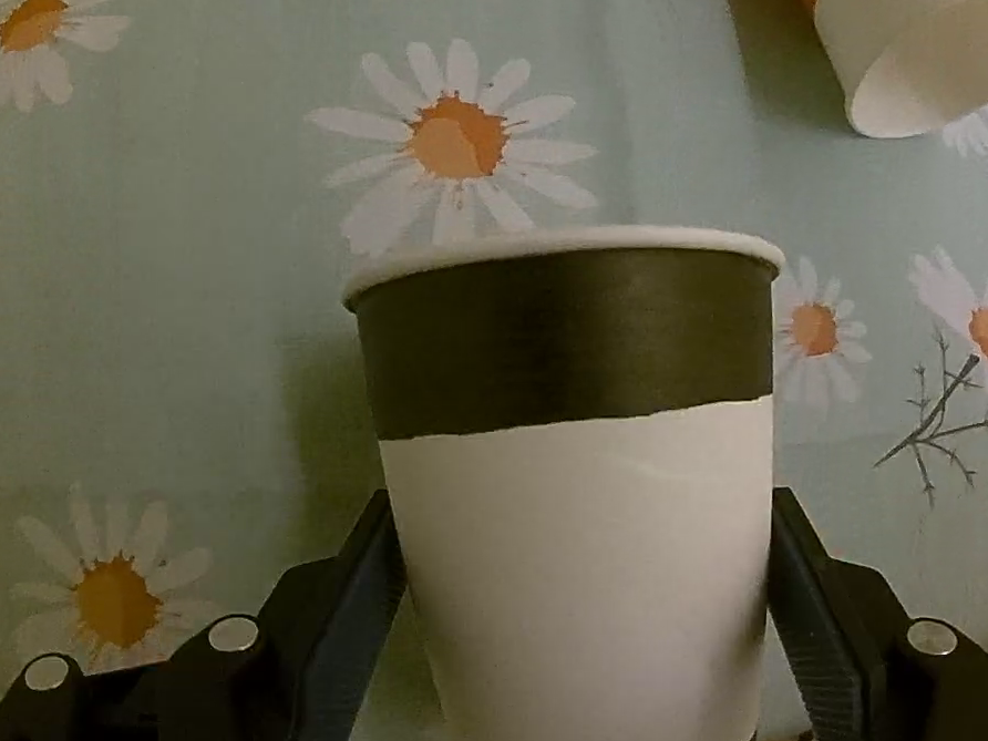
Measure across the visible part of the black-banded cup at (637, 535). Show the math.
Real size: about 5.5 cm
Endpoints: (400, 535), (768, 535)
Size in pixels = 768 - 400 = 368 px
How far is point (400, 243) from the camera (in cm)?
14.8
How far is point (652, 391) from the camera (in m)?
0.086
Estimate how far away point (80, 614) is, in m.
0.107
